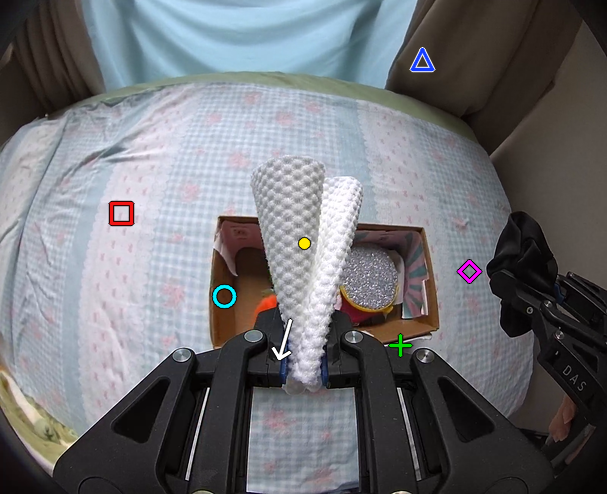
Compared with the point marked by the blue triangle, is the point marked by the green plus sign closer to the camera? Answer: Yes
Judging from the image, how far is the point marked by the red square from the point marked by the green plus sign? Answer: Roughly 60.0 centimetres
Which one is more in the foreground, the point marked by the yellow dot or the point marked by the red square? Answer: The point marked by the yellow dot
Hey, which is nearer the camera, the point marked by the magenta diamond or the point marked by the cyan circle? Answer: The point marked by the cyan circle
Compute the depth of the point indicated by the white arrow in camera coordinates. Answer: Roughly 6.8 centimetres
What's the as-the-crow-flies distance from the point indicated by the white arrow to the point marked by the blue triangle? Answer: Roughly 84.1 centimetres
